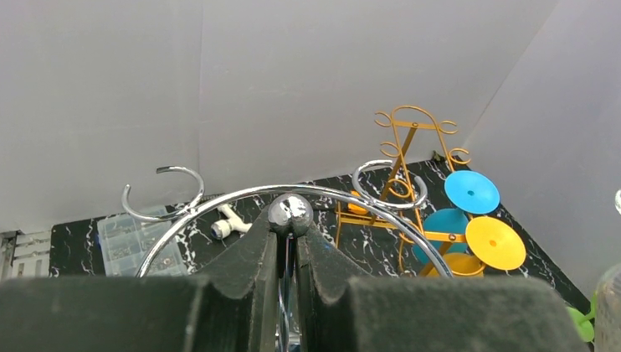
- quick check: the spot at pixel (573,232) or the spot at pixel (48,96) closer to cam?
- the spot at pixel (48,96)
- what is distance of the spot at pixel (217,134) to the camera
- approximately 72.6 centimeters
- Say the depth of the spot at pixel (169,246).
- approximately 70.5 centimeters
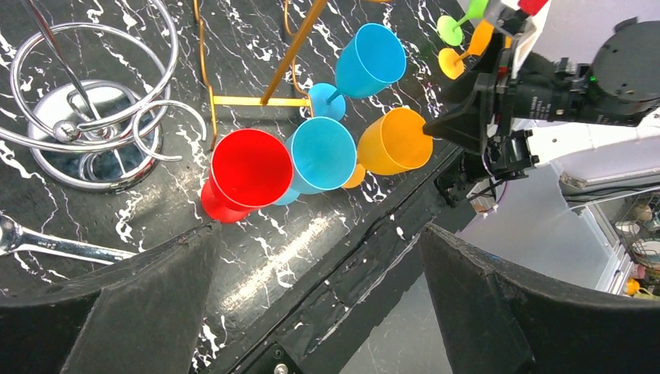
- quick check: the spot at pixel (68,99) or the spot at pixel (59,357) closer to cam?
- the spot at pixel (59,357)
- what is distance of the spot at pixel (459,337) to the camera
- approximately 10.8 centimeters
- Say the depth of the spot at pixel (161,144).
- approximately 46.2 centimeters
